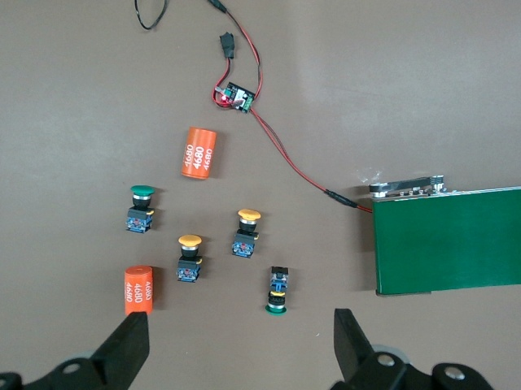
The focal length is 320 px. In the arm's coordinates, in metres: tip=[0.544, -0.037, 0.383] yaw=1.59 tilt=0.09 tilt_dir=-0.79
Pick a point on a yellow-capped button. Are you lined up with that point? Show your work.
Yellow-capped button: pixel (248, 214)
Where the gripper would land: (271, 200)
Offset right in the image: about -0.037 m
Offset up in the image: about -0.019 m
Image right, in the arm's axes = (cos(yaw), sin(yaw)) = (cos(1.59), sin(1.59)) = (-0.019, 1.000)
Image up, in the arm's axes = (-sin(yaw), cos(yaw)) = (-1.000, -0.019)
Move = offset right * image right + offset up * image up = -0.037 * (-0.019, 1.000) + (-0.019) * (-1.000, -0.019) = (0.020, -0.037) m
Target = tip + move = (0.544, -0.037) + (0.020, -0.037) = (0.564, -0.074) m
Length of the move = sqrt(0.020^2 + (-0.037)^2) = 0.042 m
Lined up (within 0.02 m)? 0.042 >= 0.02, so no
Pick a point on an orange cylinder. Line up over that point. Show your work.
Orange cylinder: pixel (198, 156)
Where the gripper would land: (271, 200)
Offset right in the image: about -0.115 m
Offset up in the image: about 0.079 m
Image right, in the arm's axes = (cos(yaw), sin(yaw)) = (cos(1.59), sin(1.59)) = (-0.019, 1.000)
Image up, in the arm's axes = (-sin(yaw), cos(yaw)) = (-1.000, -0.019)
Move = offset right * image right + offset up * image up = -0.115 * (-0.019, 1.000) + 0.079 * (-1.000, -0.019) = (-0.077, -0.117) m
Target = tip + move = (0.544, -0.037) + (-0.077, -0.117) = (0.467, -0.154) m
Length of the move = sqrt((-0.077)^2 + (-0.117)^2) = 0.140 m
Lined up before moving (within 0.02 m)? 0.140 >= 0.02, so no
